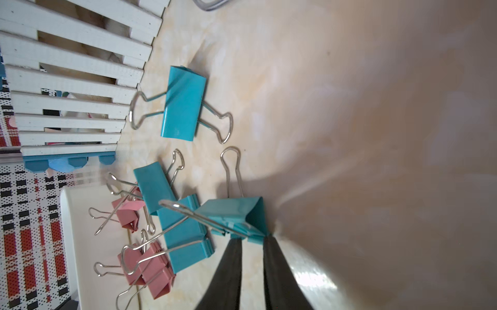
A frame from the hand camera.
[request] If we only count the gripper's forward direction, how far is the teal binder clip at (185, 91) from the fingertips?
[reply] 72 mm
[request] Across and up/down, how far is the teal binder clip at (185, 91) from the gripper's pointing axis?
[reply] 49 mm left; 68 mm up
